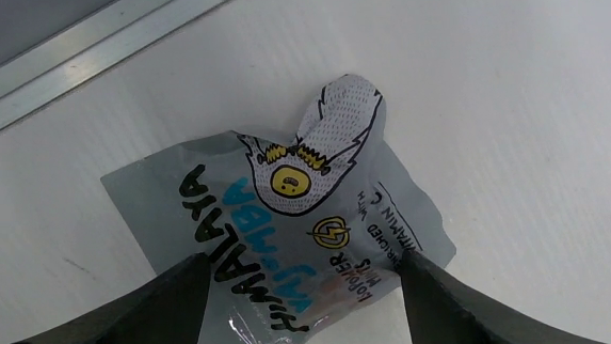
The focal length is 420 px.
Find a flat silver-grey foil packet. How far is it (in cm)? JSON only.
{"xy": [285, 224], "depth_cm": 14.0}
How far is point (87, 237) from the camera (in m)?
0.147
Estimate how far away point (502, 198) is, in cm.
16.0
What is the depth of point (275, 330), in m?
0.151
